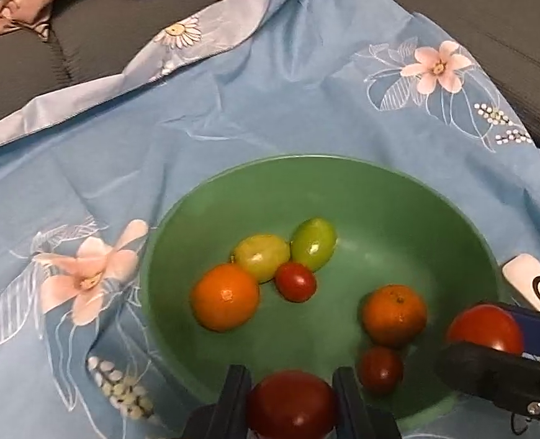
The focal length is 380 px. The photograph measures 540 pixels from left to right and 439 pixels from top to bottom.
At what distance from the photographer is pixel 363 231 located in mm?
297

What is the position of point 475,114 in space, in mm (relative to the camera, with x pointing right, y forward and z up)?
(289, 479, 162)

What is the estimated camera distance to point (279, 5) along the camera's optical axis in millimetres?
529

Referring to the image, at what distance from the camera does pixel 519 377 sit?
9.2 centimetres

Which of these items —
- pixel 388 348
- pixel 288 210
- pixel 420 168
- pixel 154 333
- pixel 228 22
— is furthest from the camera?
pixel 228 22

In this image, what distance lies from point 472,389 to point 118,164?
1.301 feet

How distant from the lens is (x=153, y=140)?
1.266 ft

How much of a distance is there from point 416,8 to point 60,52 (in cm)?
58.6

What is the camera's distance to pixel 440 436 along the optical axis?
0.188 m

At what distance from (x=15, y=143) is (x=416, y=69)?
0.598 m

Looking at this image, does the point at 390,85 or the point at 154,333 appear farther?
the point at 390,85

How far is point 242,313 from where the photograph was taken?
0.781ft

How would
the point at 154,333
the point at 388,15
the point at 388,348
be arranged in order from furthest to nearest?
the point at 388,15 > the point at 388,348 > the point at 154,333

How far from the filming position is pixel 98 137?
451mm

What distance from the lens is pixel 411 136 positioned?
480 mm

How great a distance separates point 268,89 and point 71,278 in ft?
1.330

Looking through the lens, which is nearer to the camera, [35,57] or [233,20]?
[35,57]

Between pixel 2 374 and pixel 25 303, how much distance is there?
0.058m

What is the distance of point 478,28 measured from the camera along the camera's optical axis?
53.8 cm

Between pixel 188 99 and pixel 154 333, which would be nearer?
pixel 154 333

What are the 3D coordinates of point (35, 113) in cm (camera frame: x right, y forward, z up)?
(-31.9, 43.6, 15.6)

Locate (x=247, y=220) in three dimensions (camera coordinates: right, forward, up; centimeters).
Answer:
(-1.6, 28.3, 0.0)

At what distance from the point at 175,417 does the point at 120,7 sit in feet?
1.854
